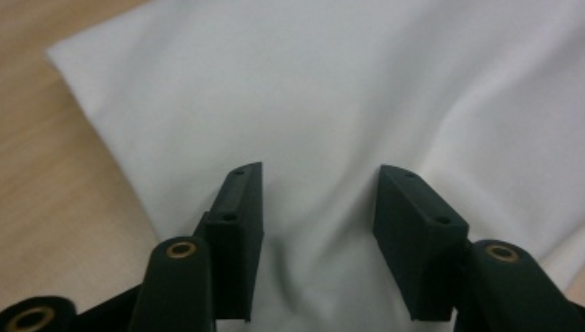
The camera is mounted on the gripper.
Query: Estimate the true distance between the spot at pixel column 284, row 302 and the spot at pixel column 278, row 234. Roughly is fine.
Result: 2 centimetres
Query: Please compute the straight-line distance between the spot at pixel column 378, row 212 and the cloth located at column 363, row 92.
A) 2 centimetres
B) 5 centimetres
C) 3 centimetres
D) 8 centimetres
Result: B
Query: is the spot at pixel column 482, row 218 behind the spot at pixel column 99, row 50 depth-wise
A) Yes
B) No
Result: B
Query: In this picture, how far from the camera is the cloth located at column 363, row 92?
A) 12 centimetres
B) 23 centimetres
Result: A
